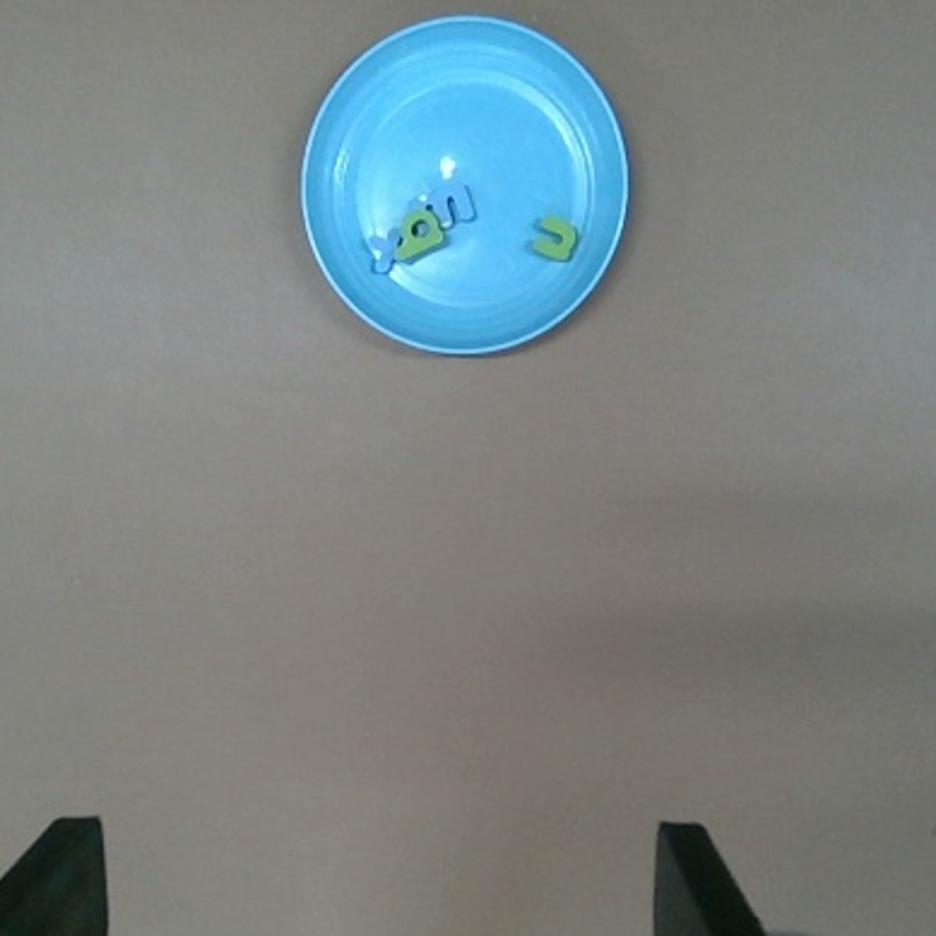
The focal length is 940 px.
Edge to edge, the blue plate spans 20.1 cm.
